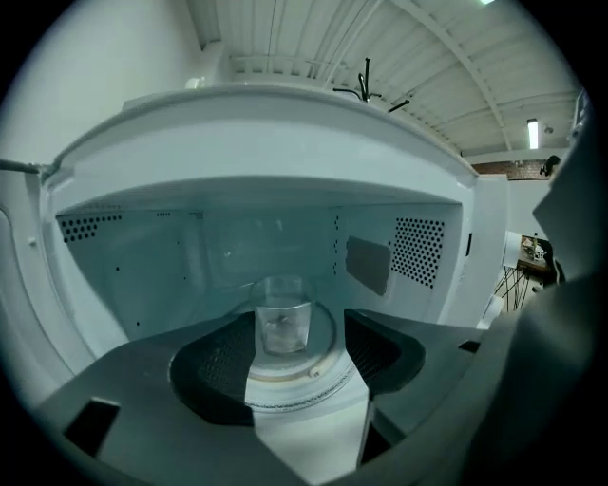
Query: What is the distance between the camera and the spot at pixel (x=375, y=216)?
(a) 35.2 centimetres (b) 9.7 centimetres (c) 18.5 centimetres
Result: c
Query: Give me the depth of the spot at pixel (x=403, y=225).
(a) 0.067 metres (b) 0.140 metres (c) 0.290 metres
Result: b
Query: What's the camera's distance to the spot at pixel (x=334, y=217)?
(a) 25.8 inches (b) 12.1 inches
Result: b
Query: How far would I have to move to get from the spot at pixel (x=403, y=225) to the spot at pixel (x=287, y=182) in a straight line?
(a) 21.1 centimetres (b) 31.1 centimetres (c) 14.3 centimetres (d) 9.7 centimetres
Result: c
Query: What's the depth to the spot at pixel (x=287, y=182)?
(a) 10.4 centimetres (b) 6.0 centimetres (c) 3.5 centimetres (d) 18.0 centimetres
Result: b
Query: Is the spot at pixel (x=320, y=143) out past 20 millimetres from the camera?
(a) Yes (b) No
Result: a
